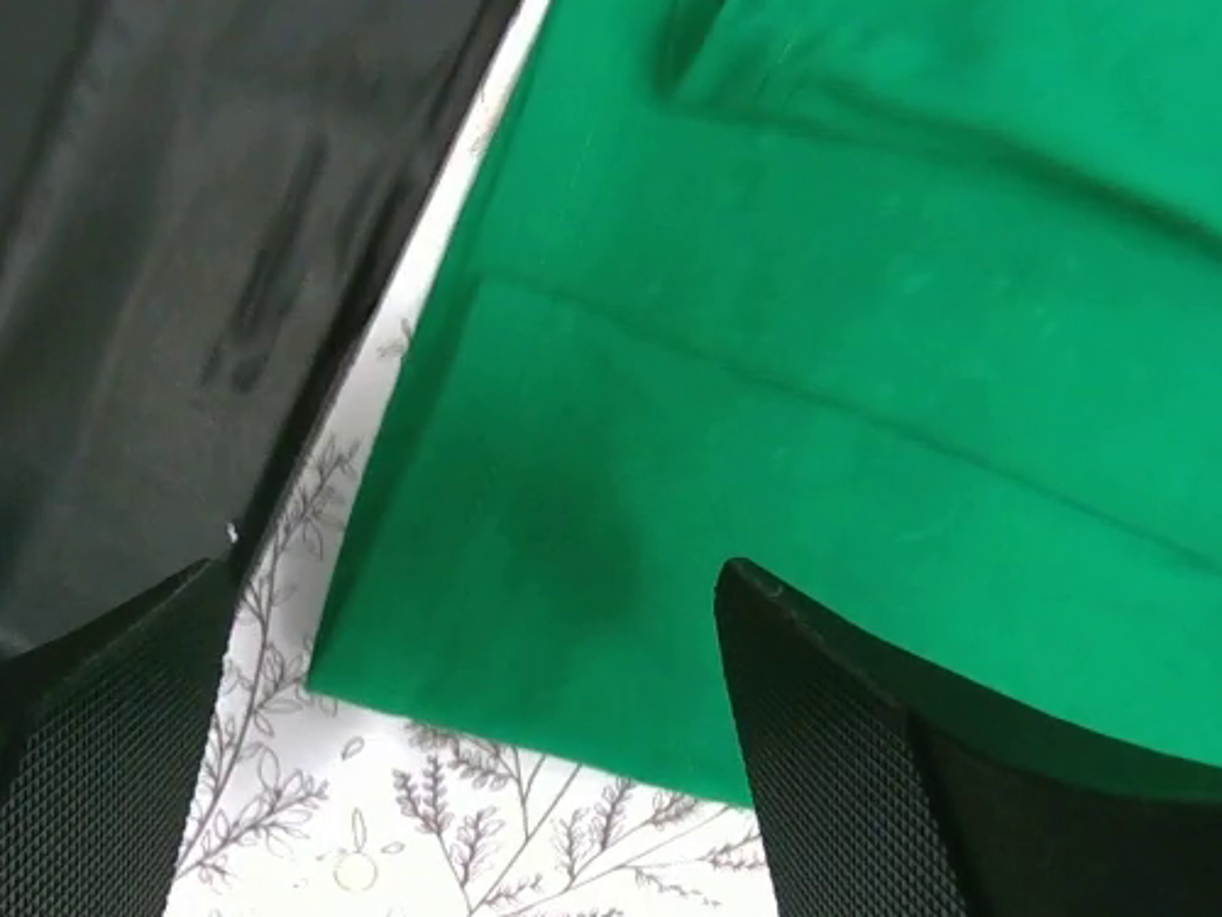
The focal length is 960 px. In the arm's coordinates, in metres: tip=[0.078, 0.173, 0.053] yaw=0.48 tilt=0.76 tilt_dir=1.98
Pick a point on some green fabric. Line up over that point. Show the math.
Green fabric: pixel (851, 279)
Going straight down, the gripper lands at: (460, 533)
Gap right in the picture ≈ 0.076 m
Gap up in the picture ≈ 0.049 m
Picture right, in the arm's axes = (cos(yaw), sin(yaw)) = (cos(0.48), sin(0.48)) = (0.887, 0.462)
Picture up, in the arm's axes = (-sin(yaw), cos(yaw)) = (-0.462, 0.887)
Move = gap right × picture right + gap up × picture up = 0.076 × (0.887, 0.462) + 0.049 × (-0.462, 0.887) = (0.045, 0.079) m
Target = tip + move = (0.078, 0.173) + (0.045, 0.079) = (0.123, 0.252) m
Length of the move = √(0.045² + 0.079²) = 0.091 m
Lined up to begin with (within 0.02 m)? 0.091 ≥ 0.02, so no
